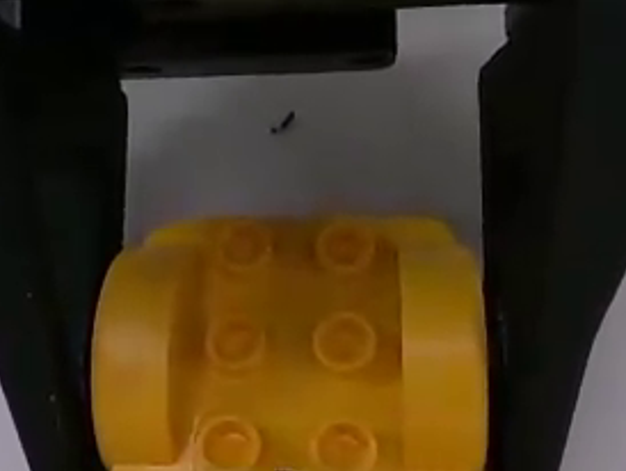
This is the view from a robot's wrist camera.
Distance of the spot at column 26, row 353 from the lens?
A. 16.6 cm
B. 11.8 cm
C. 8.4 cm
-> B.
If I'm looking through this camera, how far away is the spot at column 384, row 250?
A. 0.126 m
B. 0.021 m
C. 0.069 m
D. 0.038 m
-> A.
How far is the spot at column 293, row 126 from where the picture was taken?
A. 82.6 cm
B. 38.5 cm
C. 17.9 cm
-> C.
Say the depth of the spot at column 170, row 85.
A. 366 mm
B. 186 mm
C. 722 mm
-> B.
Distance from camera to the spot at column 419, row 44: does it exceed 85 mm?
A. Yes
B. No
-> A.
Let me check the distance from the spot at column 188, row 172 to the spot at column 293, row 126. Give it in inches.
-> 0.9 in
